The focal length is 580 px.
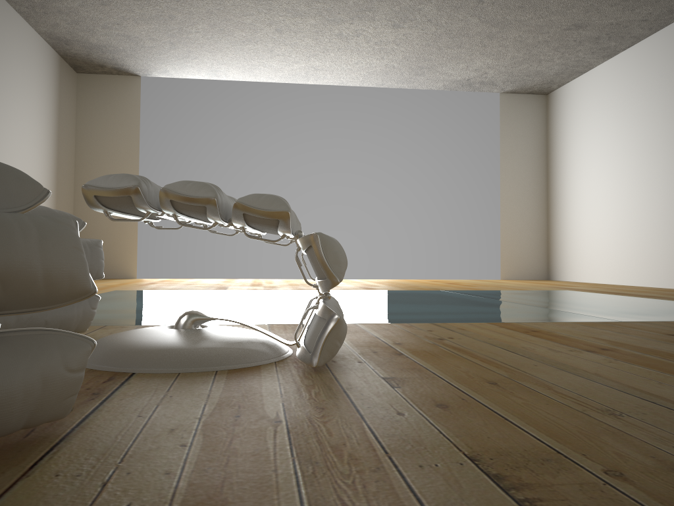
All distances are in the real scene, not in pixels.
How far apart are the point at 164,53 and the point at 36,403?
6.12 meters

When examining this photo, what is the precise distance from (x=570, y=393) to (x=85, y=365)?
0.83 m

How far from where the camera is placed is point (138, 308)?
9.35 feet

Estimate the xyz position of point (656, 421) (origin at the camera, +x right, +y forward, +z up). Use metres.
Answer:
(0.48, 0.88, -0.28)

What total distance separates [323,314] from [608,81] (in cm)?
621

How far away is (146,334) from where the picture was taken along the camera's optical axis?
55.5 inches

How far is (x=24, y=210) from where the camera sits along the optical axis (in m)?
0.86

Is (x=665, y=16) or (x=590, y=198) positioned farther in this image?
(x=590, y=198)

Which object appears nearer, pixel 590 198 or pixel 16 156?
pixel 16 156

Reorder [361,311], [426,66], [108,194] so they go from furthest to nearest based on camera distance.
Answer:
[426,66], [361,311], [108,194]

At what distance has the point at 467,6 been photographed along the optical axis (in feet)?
16.6

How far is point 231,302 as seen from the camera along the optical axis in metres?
3.24

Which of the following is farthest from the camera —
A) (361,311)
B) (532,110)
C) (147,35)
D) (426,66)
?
(532,110)

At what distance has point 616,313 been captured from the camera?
2.74 metres

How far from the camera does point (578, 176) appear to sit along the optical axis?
6966mm

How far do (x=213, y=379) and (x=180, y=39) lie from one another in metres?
5.40

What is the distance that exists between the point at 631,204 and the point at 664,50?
1501 mm

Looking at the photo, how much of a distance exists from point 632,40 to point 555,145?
1.87 metres

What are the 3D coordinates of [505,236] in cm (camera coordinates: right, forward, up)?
(219, 760, -2)

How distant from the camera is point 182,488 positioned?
614mm

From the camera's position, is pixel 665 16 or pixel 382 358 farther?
pixel 665 16

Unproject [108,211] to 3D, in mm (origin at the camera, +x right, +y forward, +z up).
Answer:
(-520, 1331, 55)

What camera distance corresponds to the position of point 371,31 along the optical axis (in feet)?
18.5
